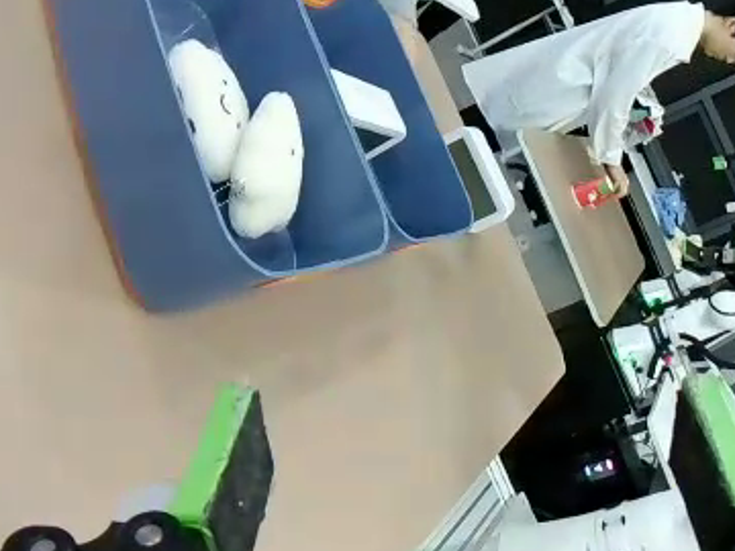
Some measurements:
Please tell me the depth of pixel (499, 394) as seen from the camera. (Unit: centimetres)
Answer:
86.3 cm.
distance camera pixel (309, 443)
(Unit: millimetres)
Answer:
543 mm.
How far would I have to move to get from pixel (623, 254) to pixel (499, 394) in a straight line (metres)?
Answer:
1.801 m.
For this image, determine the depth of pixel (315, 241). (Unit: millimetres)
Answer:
594 mm.
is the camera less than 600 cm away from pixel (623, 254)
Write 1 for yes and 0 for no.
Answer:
1
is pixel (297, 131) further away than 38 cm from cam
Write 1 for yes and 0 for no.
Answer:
1
